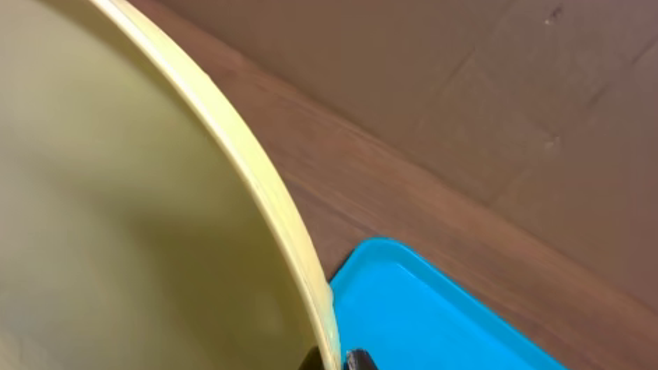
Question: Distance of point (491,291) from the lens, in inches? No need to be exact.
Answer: 20 in

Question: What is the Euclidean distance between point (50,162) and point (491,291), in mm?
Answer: 472 mm

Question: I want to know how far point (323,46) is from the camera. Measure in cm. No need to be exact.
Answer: 56 cm

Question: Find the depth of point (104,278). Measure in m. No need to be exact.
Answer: 0.12 m

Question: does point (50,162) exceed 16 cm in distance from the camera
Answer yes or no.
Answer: no

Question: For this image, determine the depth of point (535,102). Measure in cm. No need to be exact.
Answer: 51 cm

